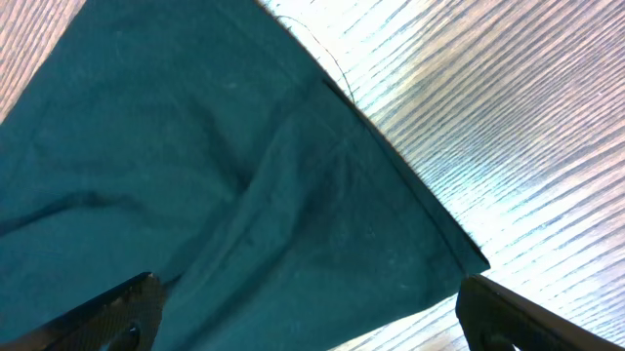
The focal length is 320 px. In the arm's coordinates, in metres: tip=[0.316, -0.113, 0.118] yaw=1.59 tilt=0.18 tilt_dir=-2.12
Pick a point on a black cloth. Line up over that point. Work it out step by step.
Black cloth: pixel (200, 171)
Spot straight below the gripper: (339, 167)
Gap right in the image: about -0.098 m
Gap up in the image: about -0.008 m
Image right, in the arm's axes = (cos(yaw), sin(yaw)) = (cos(1.59), sin(1.59)) = (-0.019, 1.000)
Image up, in the arm's axes = (-sin(yaw), cos(yaw)) = (-1.000, -0.019)
Move = gap right * image right + gap up * image up = -0.098 * (-0.019, 1.000) + (-0.008) * (-1.000, -0.019) = (0.010, -0.098) m
Goal = tip + move = (0.316, -0.113) + (0.010, -0.098) = (0.326, -0.211) m
Distance to move = sqrt(0.010^2 + (-0.098)^2) = 0.099 m
Lined up to begin with (within 0.02 m)? 0.099 >= 0.02, so no
